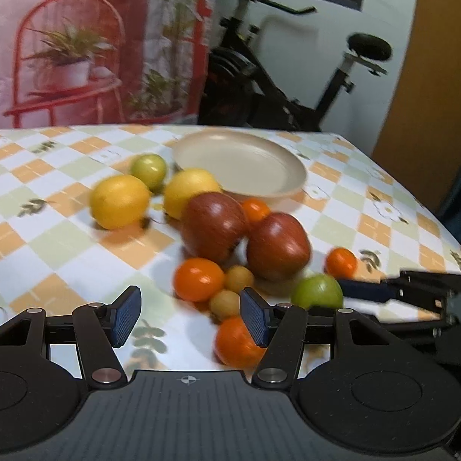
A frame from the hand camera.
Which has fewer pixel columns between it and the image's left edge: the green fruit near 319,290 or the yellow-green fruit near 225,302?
the yellow-green fruit
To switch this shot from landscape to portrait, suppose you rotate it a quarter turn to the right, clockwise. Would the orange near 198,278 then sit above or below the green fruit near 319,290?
above
